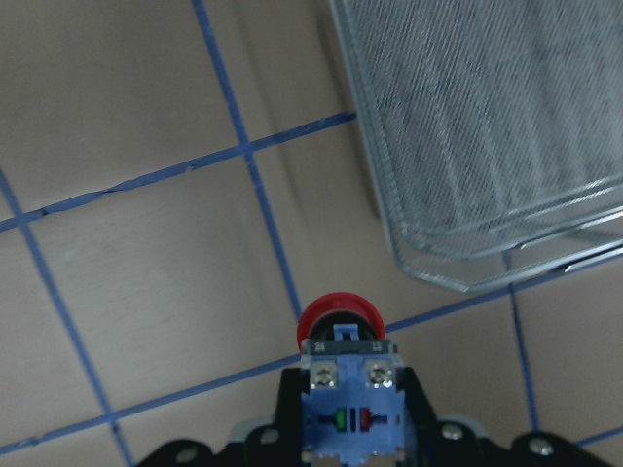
the spot at [303, 19] depth: 432 millimetres
straight-line distance the spot at [528, 209] to the spot at [76, 38]: 478 millimetres
distance the spot at [204, 112] to the spot at [208, 357]: 267 millimetres
line length the spot at [303, 19] to the spot at [59, 313]: 395 millimetres
